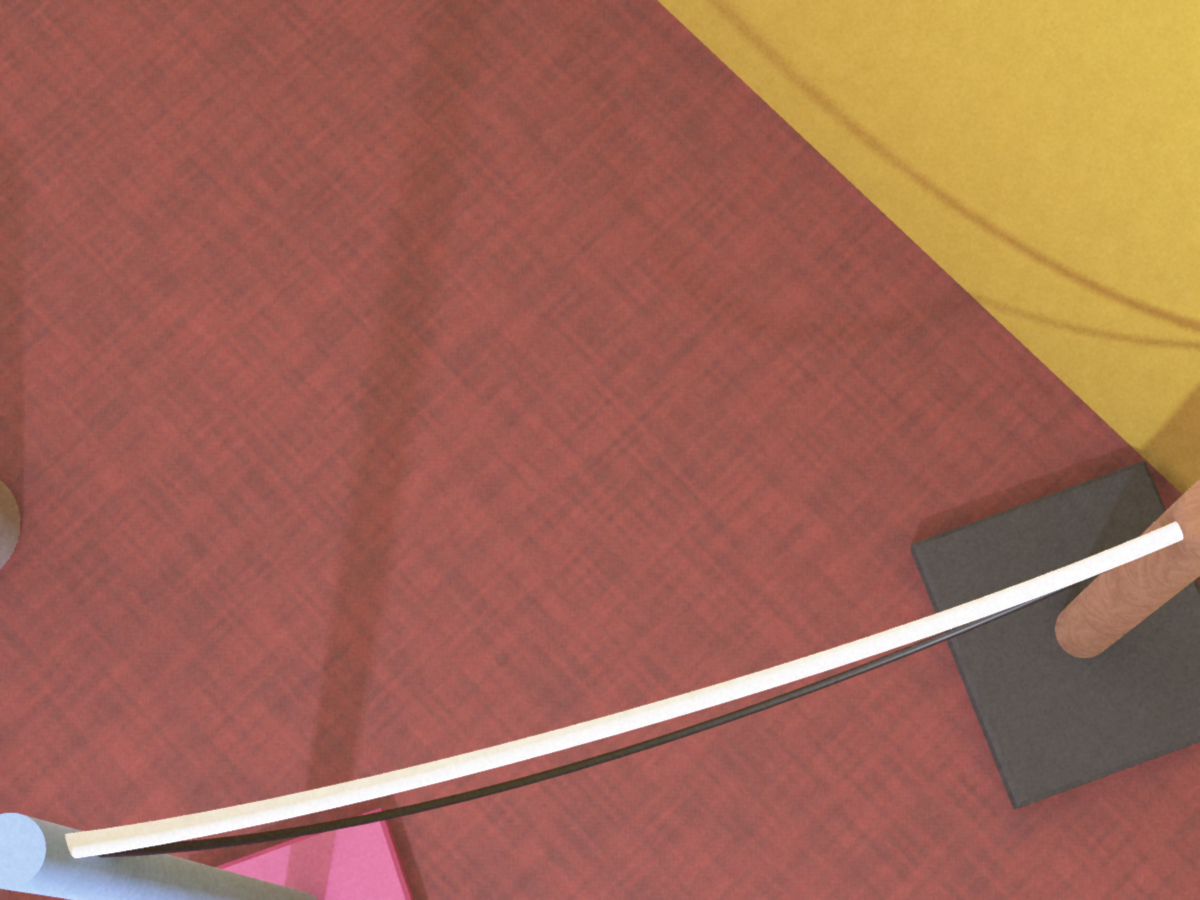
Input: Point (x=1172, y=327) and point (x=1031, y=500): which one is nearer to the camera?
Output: point (x=1172, y=327)
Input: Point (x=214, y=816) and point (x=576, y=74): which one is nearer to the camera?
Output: point (x=214, y=816)
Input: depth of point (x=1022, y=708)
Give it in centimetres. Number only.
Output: 91.8
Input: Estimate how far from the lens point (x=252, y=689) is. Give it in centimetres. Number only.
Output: 94.4
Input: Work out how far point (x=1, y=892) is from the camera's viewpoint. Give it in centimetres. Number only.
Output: 92.7
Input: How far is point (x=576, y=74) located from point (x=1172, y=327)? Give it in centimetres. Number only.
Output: 31.3
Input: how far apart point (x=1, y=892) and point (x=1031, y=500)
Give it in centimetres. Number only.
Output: 46.6
